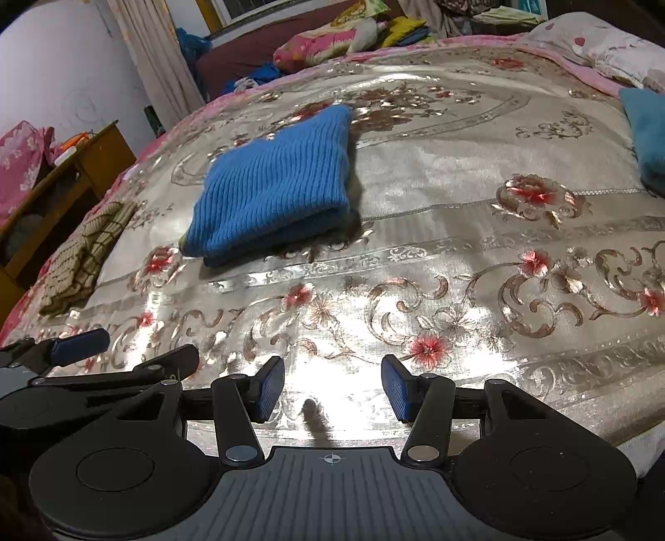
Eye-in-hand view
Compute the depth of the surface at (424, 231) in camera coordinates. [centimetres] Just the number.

24.0

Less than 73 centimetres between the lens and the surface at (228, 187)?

yes

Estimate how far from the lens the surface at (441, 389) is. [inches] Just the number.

3.3

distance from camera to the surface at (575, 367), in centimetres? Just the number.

13.7

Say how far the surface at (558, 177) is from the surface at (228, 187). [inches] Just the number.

13.4

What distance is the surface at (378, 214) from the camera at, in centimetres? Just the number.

27.0

